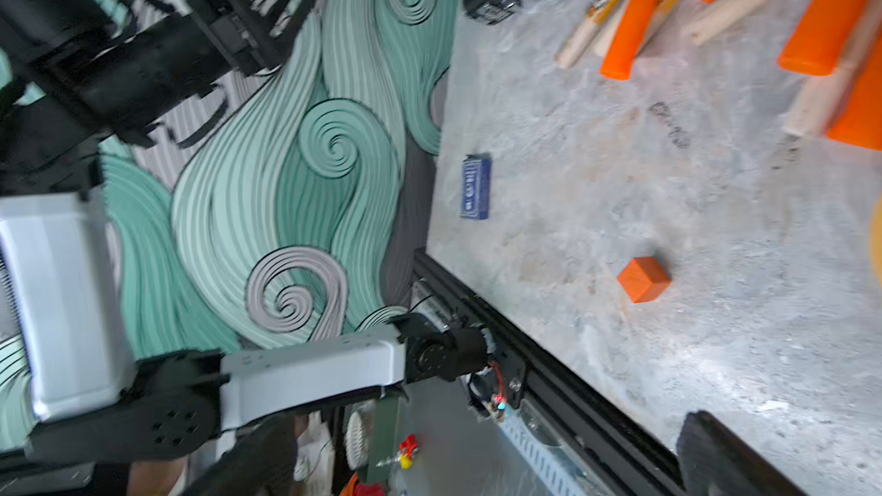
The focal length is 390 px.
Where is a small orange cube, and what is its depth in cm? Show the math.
Location: (645, 279)
Opposite edges: (626, 292), (660, 266)
Size in the image = sqrt((660 - 626)**2 + (292 - 266)**2) = 43 px
True size ~ 3.8 cm
Depth = focal length * true size / size in the image = 390 * 3.8 / 43 = 34.5 cm
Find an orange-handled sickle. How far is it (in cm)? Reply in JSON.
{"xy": [815, 47], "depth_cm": 24.2}
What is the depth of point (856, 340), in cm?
25.6
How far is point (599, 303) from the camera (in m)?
0.433
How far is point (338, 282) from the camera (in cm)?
79.4
